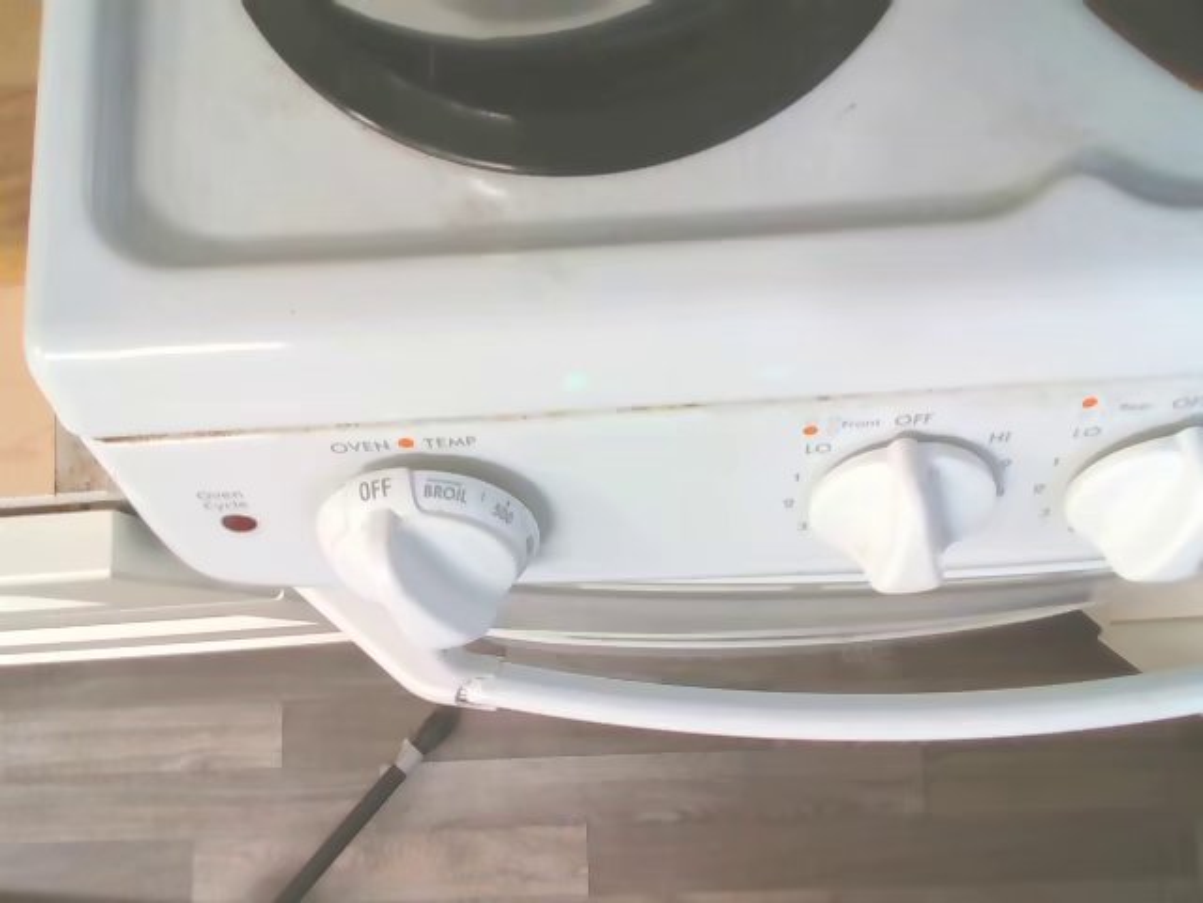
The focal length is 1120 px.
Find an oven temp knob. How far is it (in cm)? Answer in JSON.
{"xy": [418, 550], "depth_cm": 29.5}
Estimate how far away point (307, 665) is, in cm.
119.7
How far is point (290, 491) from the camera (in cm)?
31.1
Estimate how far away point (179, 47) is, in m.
0.29
